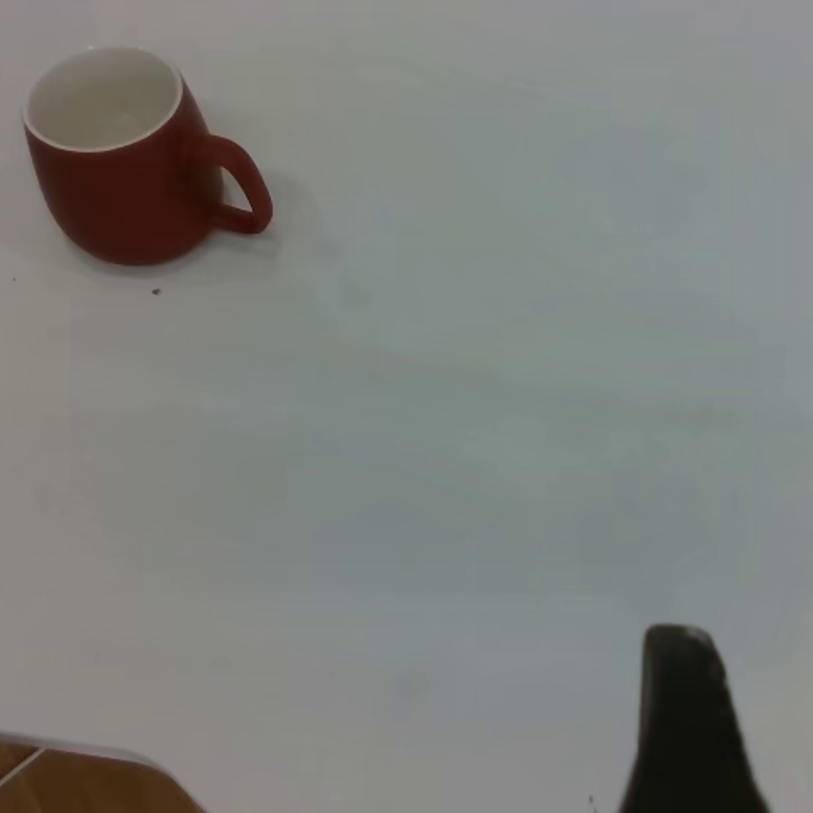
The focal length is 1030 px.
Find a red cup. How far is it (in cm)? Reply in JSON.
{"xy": [122, 161], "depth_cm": 51.2}
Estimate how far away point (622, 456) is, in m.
0.53
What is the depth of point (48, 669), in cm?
46.9
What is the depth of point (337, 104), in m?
0.66
